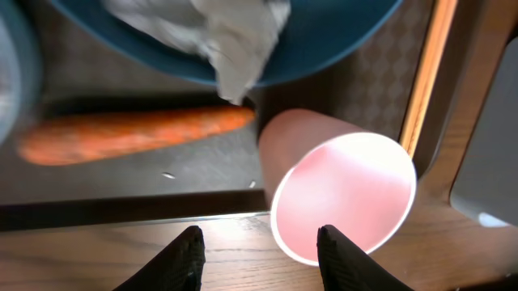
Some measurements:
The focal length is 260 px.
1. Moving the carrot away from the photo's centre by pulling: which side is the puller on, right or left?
left
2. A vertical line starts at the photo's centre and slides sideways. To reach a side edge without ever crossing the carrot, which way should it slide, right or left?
right
